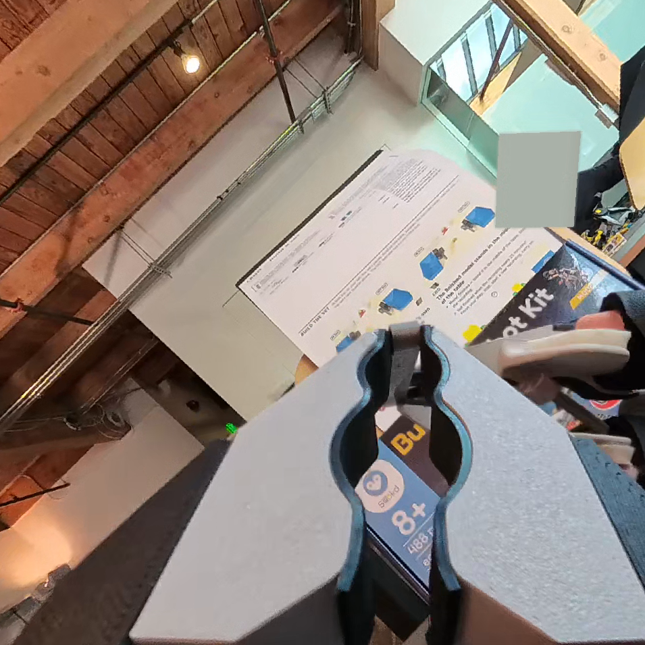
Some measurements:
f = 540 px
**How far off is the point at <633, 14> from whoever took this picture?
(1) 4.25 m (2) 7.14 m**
1

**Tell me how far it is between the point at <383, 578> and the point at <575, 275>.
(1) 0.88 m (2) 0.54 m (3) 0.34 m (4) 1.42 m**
4

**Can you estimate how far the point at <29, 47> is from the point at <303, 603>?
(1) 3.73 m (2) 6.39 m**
1

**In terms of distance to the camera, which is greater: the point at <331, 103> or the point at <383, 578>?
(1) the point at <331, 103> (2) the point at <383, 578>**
1

